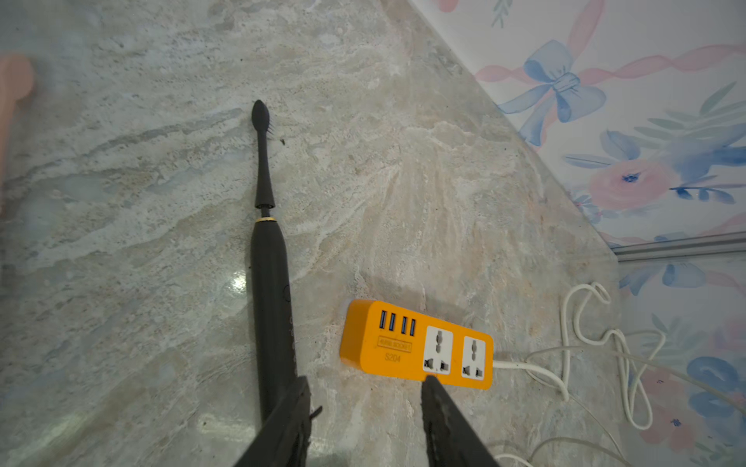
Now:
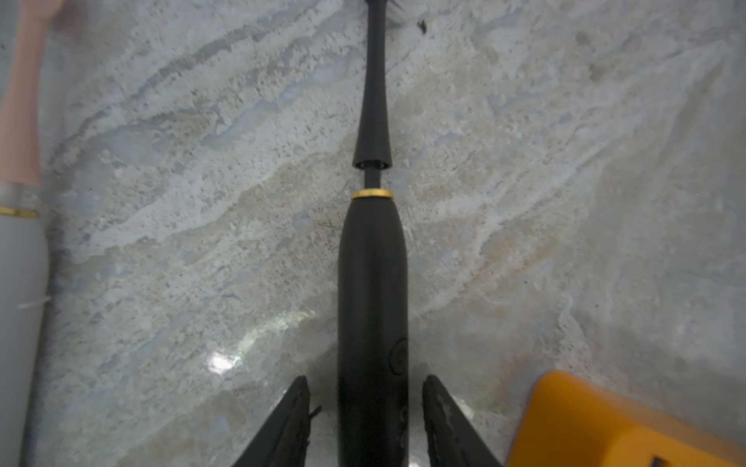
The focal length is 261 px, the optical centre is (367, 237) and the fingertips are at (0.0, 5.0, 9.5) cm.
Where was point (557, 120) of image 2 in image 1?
[345, 189]
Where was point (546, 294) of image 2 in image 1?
[348, 265]
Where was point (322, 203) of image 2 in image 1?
[233, 226]
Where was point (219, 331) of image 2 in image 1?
[164, 308]
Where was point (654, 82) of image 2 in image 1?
[378, 177]
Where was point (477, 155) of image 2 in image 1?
[313, 203]
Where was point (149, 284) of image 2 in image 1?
[101, 284]
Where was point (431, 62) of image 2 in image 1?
[288, 158]
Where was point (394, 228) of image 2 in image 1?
[279, 236]
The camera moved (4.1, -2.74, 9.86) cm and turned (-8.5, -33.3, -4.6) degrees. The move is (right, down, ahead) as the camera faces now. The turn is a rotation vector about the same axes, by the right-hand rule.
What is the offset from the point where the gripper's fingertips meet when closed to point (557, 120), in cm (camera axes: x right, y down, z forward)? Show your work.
Match in image 1: (345, 189)
Lens distortion: small
Without the rotation = (345, 189) rotated by (8.5, 33.3, 4.6) degrees = (518, 141)
Disparity in x = 518 − 557 = -39 px
Pixels from centre = 518 − 367 = 151 px
Depth = (focal length × move right − pixels from centre × move ahead) / disparity = (261 × 4.1 − 151 × 9.86) / (-39) = (1070.1 − 1488.86) / (-39) = -418.76 / (-39) = 10.7 cm
Right of the camera ≈ 7.8 cm
Down from the camera ≈ -4.5 cm
From the fingertips = (right, down, depth) − fingertips = (7.8, -4.5, 10.7) − (0.0, 5.0, 9.5) = (7.8, -9.5, 1.2) cm
Between the fingers? no
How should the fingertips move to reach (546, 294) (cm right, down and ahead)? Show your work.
Match in image 1: (348, 265)
Lens distortion: small
Without the rotation = (348, 265) rotated by (8.5, 33.3, 4.6) degrees = (511, 231)
Disparity in y = 231 − 294 = -63 px
Pixels from centre = 231 − 237 = -6 px
Depth = (focal length × move down − pixels from centre × move ahead) / disparity = (261 × (-2.74) − (-6) × 9.86) / (-63) = (-715.14 − (-59.16)) / (-63) = -655.98 / (-63) = 10.4 cm
Right of the camera ≈ 7.1 cm
Down from the camera ≈ 2.1 cm
From the fingertips = (right, down, depth) − fingertips = (7.1, 2.1, 10.4) − (0.0, 5.0, 9.5) = (7.1, -2.9, 0.9) cm
Between the fingers? no
